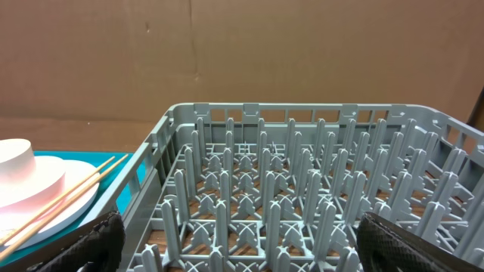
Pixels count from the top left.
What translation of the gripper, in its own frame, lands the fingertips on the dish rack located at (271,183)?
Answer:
1.4 inches to the right / 4.0 inches down / 6.6 inches forward
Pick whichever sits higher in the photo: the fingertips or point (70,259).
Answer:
the fingertips
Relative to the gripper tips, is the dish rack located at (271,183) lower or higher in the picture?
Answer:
higher
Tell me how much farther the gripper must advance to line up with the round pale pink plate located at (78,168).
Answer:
10.4 inches
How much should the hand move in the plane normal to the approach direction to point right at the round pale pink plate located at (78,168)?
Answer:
10.4 inches to the left / 5.7 inches down
